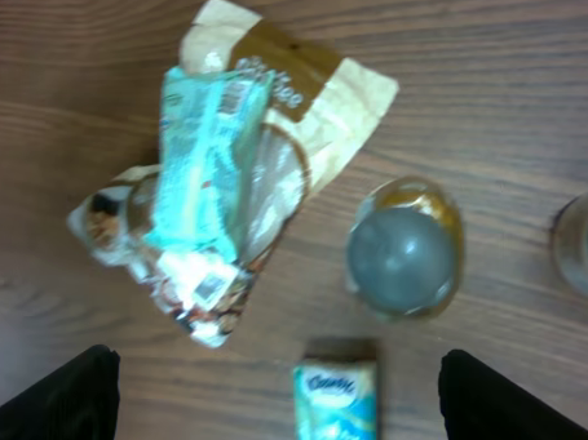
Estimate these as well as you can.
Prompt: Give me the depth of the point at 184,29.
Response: ~34.3 cm

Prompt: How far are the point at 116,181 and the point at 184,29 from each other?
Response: ~14.0 cm

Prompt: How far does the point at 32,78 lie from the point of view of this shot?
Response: ~38.8 cm

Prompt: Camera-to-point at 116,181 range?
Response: ~30.7 cm

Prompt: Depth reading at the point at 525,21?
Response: ~26.8 cm

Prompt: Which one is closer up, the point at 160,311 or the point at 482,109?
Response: the point at 482,109

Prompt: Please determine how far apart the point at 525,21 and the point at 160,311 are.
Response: ~33.0 cm

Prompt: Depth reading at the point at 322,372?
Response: ~26.2 cm

